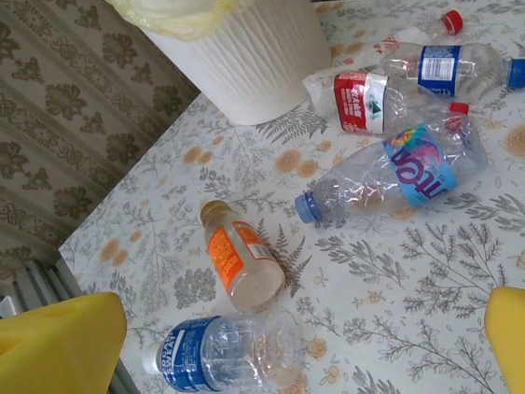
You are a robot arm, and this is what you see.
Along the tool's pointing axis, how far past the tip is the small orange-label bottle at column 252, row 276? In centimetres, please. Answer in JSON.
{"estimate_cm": 20.6}
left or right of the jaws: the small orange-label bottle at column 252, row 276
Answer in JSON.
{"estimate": "left"}
